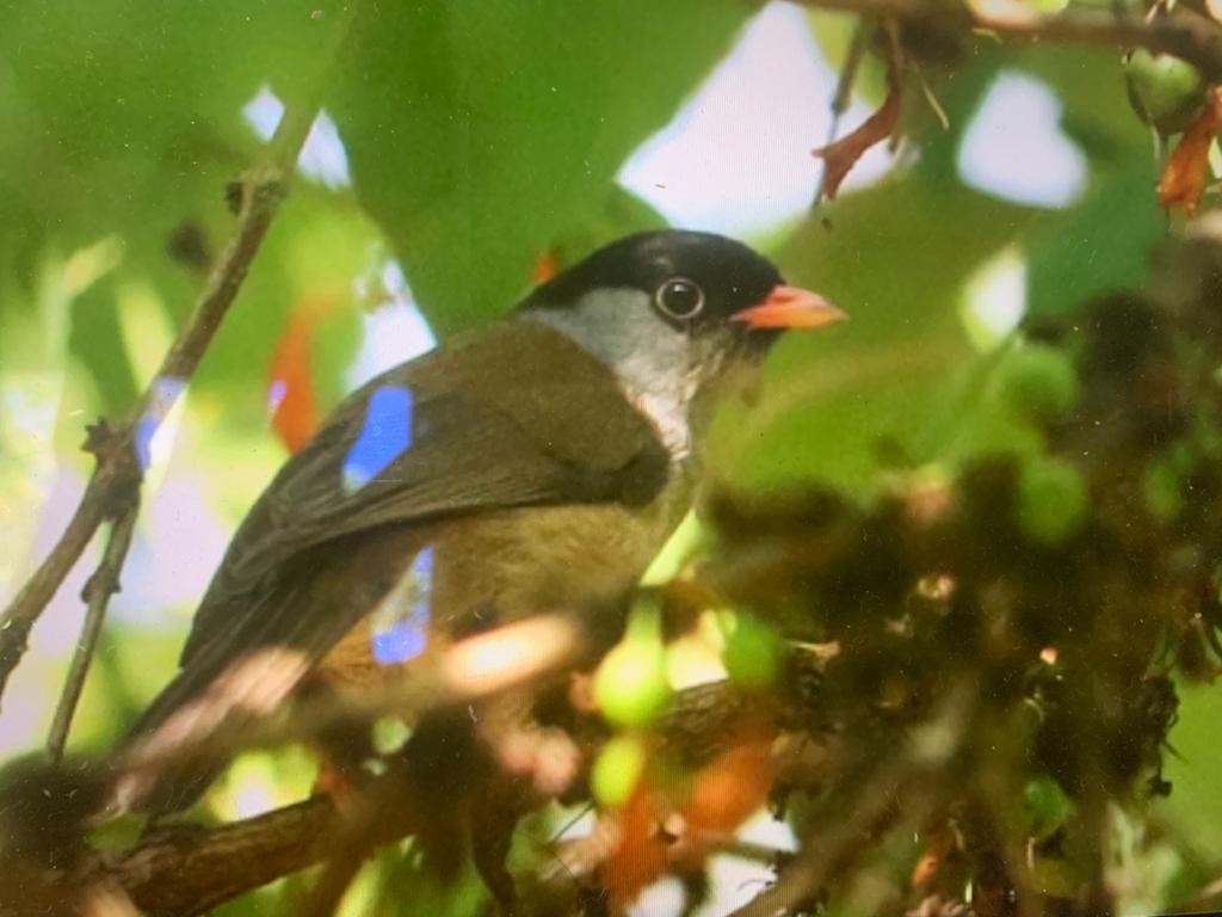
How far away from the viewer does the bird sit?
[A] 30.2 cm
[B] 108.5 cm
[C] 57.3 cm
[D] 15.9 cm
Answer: A
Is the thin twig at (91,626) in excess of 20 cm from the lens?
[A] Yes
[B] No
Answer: A
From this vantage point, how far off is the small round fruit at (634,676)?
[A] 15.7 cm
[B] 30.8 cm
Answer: B
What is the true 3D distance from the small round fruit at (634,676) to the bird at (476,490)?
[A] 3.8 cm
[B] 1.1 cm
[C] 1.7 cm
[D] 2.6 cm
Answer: A
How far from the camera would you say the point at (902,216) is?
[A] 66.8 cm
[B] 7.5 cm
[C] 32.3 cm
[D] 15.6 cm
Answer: C
